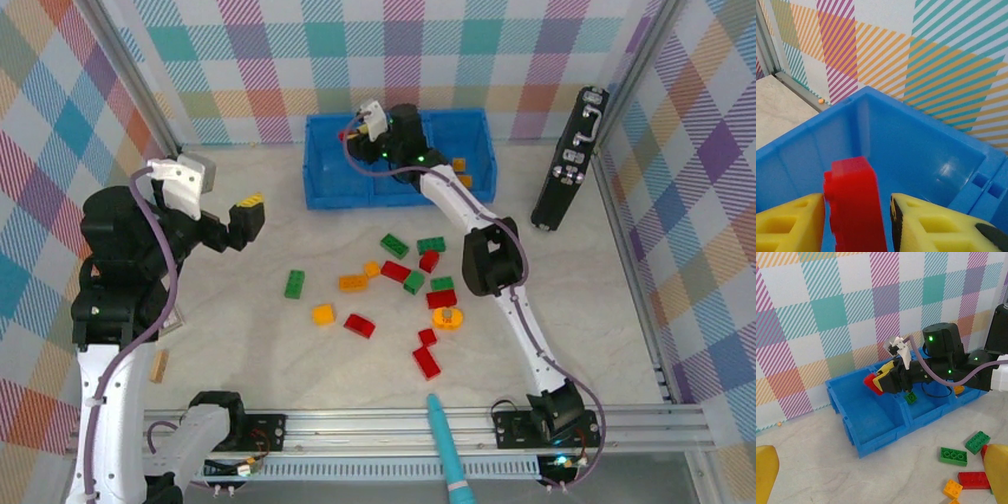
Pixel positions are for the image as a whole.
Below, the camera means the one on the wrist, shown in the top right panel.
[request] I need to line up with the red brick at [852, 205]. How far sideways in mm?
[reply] 2 left
